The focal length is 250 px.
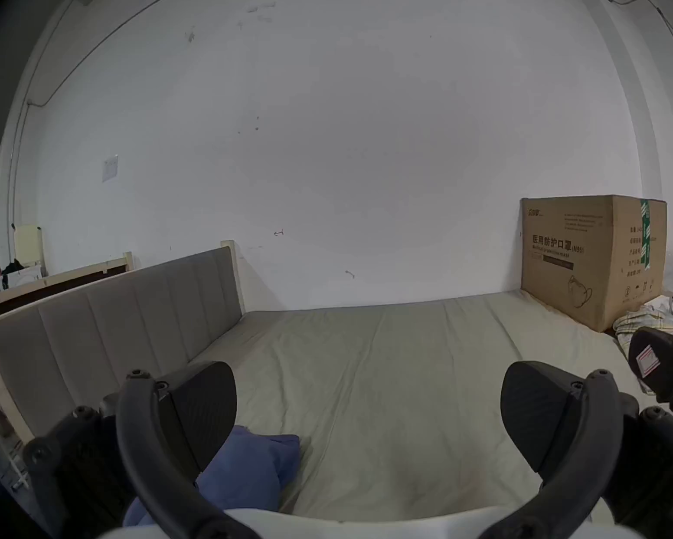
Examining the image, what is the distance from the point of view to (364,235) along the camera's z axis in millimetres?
1133

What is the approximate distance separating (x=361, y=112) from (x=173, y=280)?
3.495 feet

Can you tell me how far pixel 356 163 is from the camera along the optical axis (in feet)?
3.493

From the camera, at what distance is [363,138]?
1034mm

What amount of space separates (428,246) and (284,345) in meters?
0.773

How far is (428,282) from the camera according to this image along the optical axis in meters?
1.145

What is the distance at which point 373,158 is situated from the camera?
41.31 inches

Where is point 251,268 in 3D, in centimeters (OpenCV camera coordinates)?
(-43.9, 0.1, 123.8)

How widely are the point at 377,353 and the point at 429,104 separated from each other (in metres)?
1.126

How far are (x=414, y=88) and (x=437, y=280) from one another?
96.9 centimetres

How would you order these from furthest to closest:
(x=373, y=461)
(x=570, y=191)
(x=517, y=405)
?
(x=570, y=191) → (x=373, y=461) → (x=517, y=405)

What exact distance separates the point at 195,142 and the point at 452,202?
4.622ft

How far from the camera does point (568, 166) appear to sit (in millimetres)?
871

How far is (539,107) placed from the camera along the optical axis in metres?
0.836

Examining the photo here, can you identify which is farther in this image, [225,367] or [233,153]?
[233,153]

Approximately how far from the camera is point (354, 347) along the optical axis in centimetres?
81.6

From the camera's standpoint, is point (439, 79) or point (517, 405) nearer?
point (517, 405)

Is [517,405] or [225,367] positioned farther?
[225,367]

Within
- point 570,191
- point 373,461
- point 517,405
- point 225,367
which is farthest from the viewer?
point 570,191

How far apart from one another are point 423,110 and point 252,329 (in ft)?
4.216

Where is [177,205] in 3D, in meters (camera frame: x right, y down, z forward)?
(-0.933, -0.342, 1.219)

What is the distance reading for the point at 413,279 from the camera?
1.151 m

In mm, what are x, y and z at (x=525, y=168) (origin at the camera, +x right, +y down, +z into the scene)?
(967, -514, 944)
